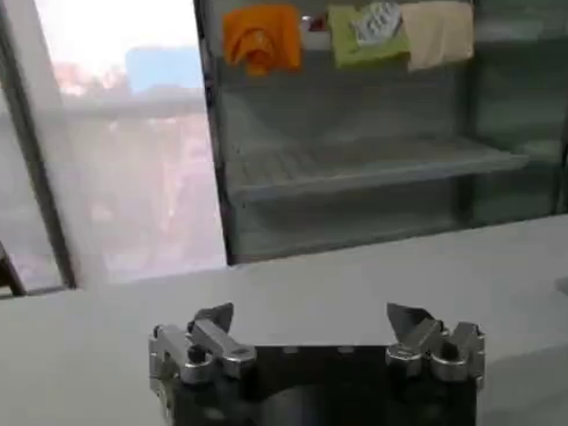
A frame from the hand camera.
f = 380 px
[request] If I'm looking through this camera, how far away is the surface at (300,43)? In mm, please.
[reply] around 924 millimetres
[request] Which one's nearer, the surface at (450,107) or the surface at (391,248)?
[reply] the surface at (391,248)
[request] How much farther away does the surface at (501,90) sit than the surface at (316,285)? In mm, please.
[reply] around 874 millimetres
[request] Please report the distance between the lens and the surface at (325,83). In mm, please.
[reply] around 1326 millimetres
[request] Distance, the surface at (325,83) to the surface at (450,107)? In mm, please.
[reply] around 498 millimetres
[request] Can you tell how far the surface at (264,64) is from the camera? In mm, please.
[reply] around 911 millimetres
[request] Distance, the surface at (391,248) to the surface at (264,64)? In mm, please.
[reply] around 606 millimetres
